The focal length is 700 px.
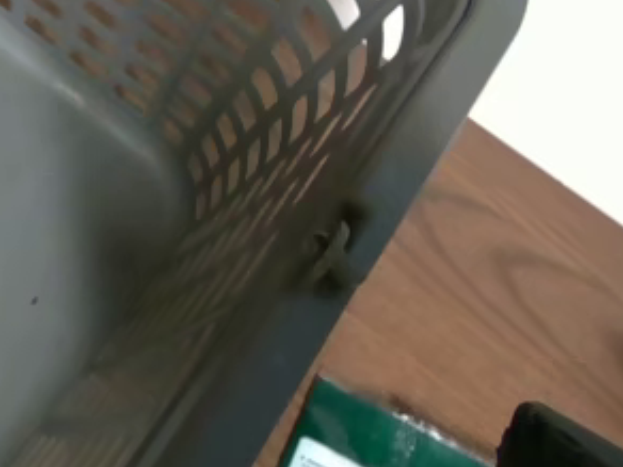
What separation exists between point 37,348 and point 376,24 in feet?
0.856

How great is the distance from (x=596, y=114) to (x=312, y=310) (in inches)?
17.69

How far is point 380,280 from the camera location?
0.513 metres

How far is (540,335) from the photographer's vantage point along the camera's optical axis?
554 millimetres

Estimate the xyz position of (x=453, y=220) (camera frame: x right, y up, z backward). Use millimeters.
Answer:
(104, 11, -558)

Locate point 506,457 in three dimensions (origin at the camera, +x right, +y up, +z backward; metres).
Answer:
(0.026, -0.031, -0.104)

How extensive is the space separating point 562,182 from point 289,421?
0.324 meters

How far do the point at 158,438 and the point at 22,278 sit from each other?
27.4 centimetres

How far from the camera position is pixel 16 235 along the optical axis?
400 millimetres

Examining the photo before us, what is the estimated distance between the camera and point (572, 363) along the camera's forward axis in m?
0.558

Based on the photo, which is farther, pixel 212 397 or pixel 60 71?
pixel 60 71

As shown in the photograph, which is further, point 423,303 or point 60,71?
point 423,303

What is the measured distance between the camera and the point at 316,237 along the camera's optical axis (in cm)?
17.9

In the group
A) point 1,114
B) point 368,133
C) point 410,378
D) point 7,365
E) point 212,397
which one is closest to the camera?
point 212,397

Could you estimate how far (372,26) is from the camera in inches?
11.01

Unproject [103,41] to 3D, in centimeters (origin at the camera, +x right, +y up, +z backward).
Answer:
(-12.7, 11.7, -40.3)

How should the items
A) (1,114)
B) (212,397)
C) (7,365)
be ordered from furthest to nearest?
(1,114)
(7,365)
(212,397)

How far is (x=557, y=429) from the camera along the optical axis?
0.091 meters

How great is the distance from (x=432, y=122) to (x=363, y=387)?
0.307m

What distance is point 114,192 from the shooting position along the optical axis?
0.435 meters

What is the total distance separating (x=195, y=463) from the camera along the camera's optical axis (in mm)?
147

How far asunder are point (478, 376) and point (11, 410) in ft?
1.043

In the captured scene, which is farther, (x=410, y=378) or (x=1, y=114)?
(x=410, y=378)
